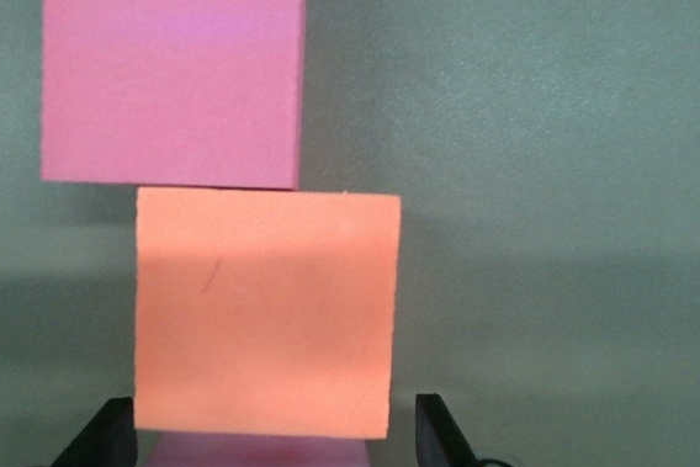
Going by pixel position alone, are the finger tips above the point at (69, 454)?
Yes.

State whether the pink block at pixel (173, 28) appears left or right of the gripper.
That's left.

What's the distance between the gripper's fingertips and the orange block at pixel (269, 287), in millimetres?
68mm.

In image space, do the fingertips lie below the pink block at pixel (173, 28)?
Yes.

